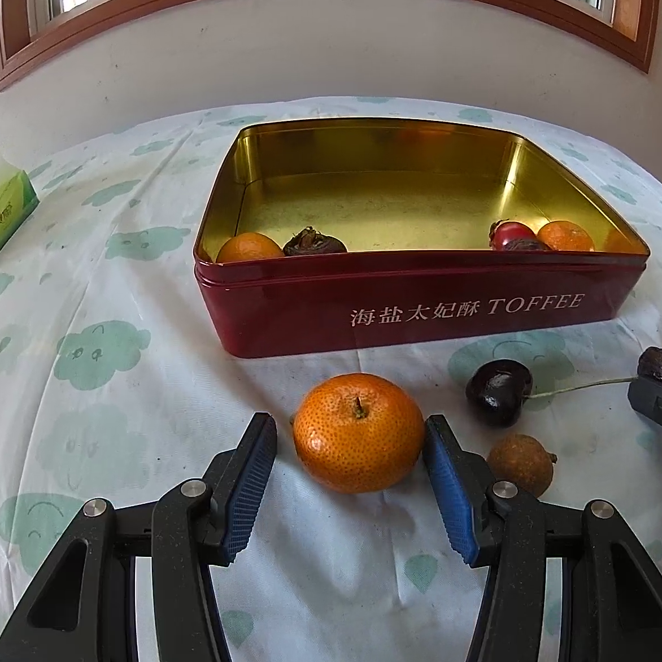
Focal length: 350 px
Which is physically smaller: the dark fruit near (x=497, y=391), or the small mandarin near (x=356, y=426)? The dark fruit
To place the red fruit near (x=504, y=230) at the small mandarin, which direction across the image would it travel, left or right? Left
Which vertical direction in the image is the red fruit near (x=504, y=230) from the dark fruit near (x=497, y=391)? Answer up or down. Up
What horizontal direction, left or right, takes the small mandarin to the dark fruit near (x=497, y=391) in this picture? Right
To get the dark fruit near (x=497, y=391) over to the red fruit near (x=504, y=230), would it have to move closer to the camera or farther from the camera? Farther
